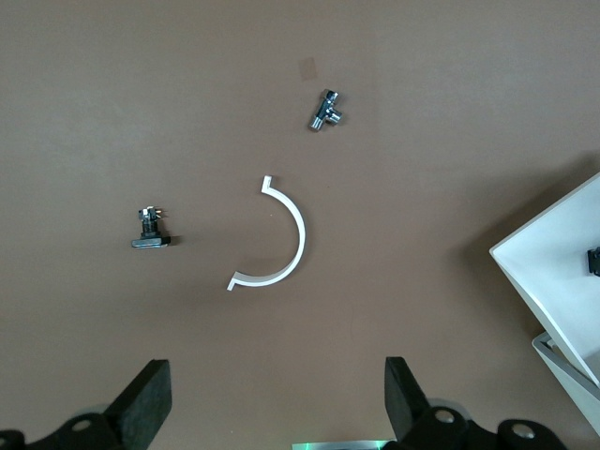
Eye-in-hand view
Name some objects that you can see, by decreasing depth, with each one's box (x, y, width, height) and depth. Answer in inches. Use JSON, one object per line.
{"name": "white curved plastic part", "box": [227, 175, 79, 116], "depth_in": 23.2}
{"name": "black metal connector", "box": [131, 206, 40, 42], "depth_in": 22.5}
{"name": "silver metal T connector", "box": [308, 90, 34, 41], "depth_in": 20.6}
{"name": "white tray", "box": [532, 333, 68, 102], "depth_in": 19.9}
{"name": "white tray", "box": [490, 174, 110, 212], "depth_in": 19.9}

